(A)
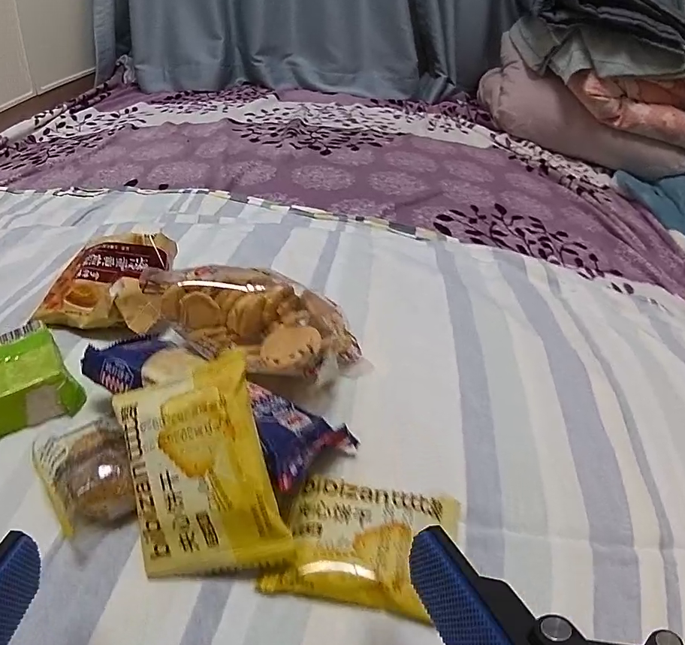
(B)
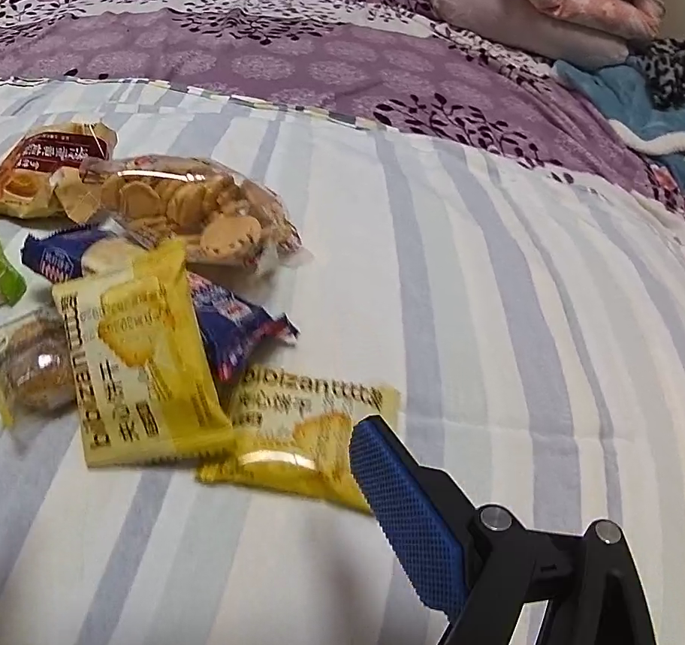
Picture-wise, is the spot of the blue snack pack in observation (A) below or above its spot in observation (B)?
below
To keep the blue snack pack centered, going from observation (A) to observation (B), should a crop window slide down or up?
up
